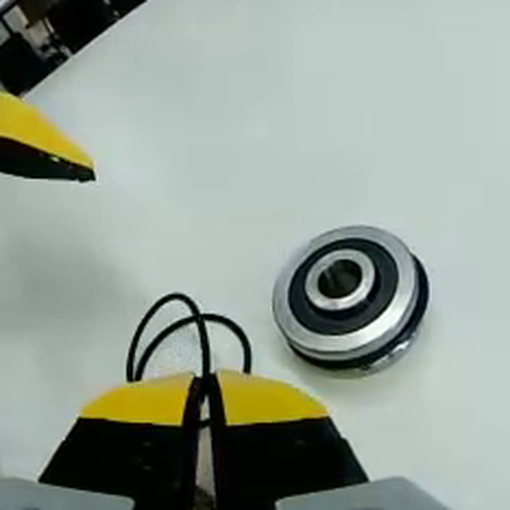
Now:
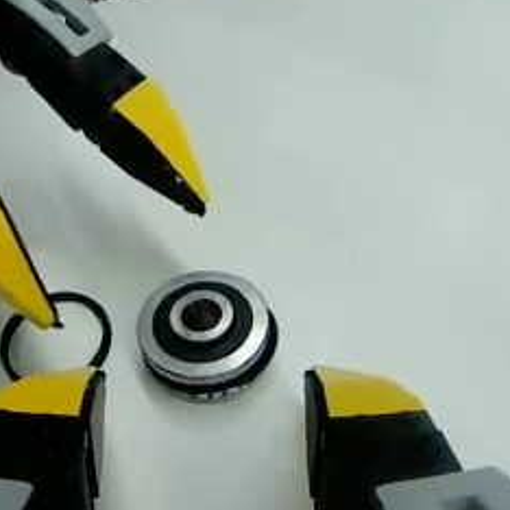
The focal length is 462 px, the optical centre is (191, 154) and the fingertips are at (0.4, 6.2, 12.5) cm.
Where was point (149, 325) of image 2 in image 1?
[286, 307]
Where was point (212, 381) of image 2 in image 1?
[372, 348]
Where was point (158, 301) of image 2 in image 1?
[288, 279]
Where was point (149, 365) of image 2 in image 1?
[296, 349]
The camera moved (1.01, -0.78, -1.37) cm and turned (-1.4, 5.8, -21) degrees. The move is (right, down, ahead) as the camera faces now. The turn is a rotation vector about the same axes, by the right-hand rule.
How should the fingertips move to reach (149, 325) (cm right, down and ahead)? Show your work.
In image 1: (286, 307)
Lens distortion: too large to triangulate
Depth ≈ 13.8 cm
Right of the camera ≈ -1.3 cm
Down from the camera ≈ 5.4 cm
Offset = (right, down, depth) - fingertips = (-1.3, 5.4, 13.8) - (0.4, 6.2, 12.5) = (-1.7, -0.8, 1.3) cm
Is that point where the fingertips would close? maybe
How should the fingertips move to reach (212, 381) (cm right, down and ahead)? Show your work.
In image 1: (372, 348)
Lens distortion: too large to triangulate
Depth ≈ 12.3 cm
Right of the camera ≈ 0.6 cm
Down from the camera ≈ 6.6 cm
Offset = (right, down, depth) - fingertips = (0.6, 6.6, 12.3) - (0.4, 6.2, 12.5) = (0.2, 0.4, -0.2) cm
Is that point where the fingertips would close? yes
